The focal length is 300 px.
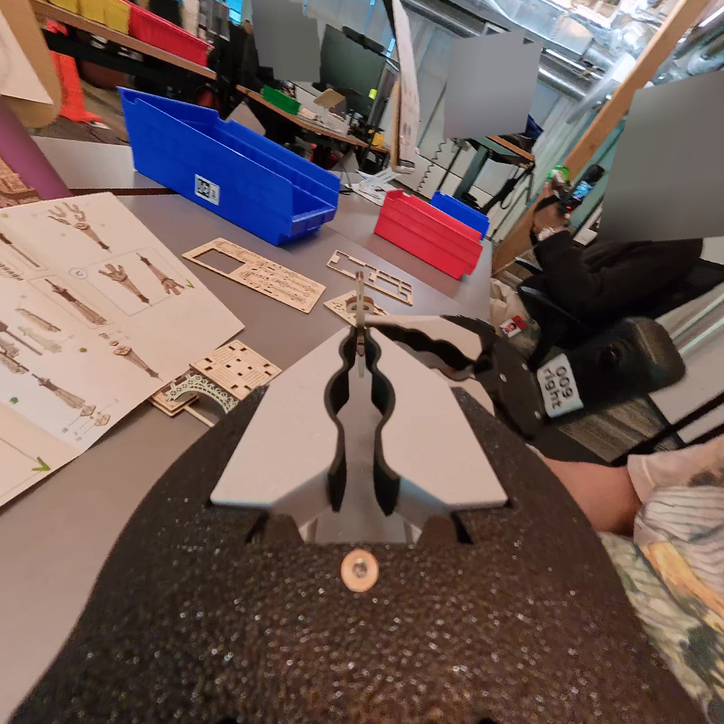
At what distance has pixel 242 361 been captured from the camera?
235mm

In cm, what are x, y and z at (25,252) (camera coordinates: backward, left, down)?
(-21.1, 23.4, -7.6)

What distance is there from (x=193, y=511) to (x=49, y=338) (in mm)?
217

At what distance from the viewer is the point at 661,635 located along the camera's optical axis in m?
0.196

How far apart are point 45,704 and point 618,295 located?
1257 mm

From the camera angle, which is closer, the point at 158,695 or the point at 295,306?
the point at 158,695

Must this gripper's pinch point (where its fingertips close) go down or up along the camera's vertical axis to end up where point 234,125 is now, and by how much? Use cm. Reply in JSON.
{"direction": "up", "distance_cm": 44.7}

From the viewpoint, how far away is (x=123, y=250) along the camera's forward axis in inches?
10.23

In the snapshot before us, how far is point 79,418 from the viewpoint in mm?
186

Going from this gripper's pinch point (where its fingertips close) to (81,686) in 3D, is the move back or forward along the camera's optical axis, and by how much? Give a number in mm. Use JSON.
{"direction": "back", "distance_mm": 112}

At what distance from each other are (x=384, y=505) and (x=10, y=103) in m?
0.433

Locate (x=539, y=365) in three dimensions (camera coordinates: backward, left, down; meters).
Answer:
(-1.149, -0.673, 0.015)

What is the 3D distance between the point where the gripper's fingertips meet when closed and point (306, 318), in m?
0.241

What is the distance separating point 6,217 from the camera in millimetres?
213

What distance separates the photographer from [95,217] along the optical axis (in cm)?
25.5

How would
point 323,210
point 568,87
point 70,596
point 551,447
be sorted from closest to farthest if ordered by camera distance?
1. point 70,596
2. point 551,447
3. point 323,210
4. point 568,87

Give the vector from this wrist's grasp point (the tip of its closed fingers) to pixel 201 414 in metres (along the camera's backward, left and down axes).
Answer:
(-0.077, 0.121, 0.054)

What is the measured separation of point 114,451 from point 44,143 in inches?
21.14

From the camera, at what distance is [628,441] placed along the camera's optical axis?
2.235 m

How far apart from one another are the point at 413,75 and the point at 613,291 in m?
1.000

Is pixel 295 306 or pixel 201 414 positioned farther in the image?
pixel 295 306

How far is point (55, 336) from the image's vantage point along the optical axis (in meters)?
0.196

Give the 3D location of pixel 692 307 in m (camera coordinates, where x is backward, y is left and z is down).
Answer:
(-2.938, -3.201, -0.523)

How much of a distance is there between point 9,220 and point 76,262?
1.68 inches

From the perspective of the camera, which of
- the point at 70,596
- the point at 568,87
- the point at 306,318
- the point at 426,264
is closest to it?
the point at 70,596

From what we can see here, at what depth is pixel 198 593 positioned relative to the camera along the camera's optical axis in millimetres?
47

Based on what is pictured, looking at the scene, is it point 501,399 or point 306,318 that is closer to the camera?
point 501,399
